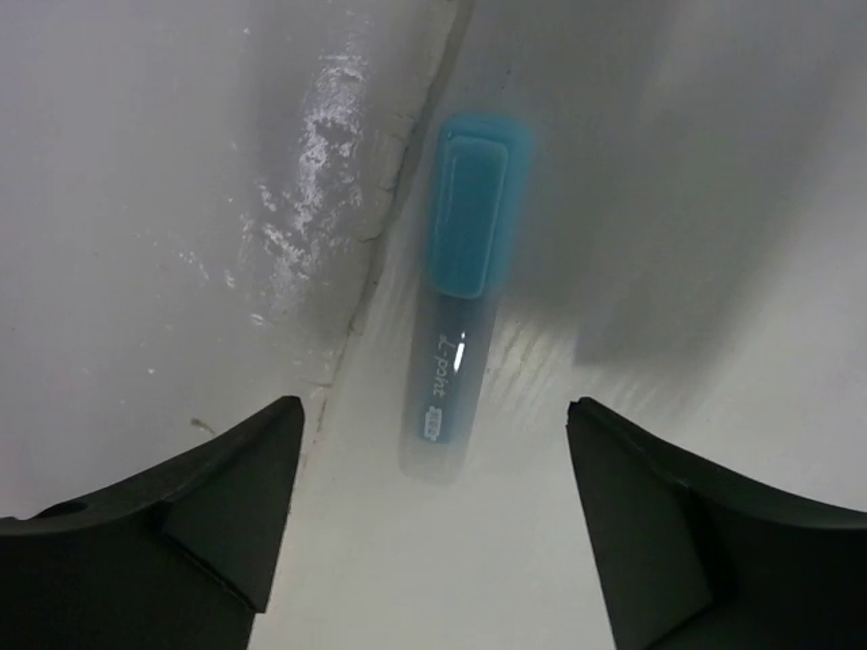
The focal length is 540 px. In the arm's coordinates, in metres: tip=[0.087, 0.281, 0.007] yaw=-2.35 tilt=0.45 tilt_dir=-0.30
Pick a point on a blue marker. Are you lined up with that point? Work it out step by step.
Blue marker: pixel (482, 149)
Where the gripper would land: (447, 373)
Error right in the image ≈ 0.010 m
Error up in the image ≈ 0.068 m
Image right, in the arm's axes = (cos(yaw), sin(yaw)) = (cos(-2.35), sin(-2.35)) = (-0.703, -0.711)
Image up, in the arm's axes = (-sin(yaw), cos(yaw)) = (0.711, -0.703)
Move = error right × image right + error up × image up = 0.010 × (-0.703, -0.711) + 0.068 × (0.711, -0.703) = (0.041, -0.055) m
Target = tip + move = (0.087, 0.281) + (0.041, -0.055) = (0.128, 0.226) m
Distance to move = √(0.041² + (-0.055)²) = 0.069 m
Lined up (within 0.02 m)? 0.069 ≥ 0.02, so no
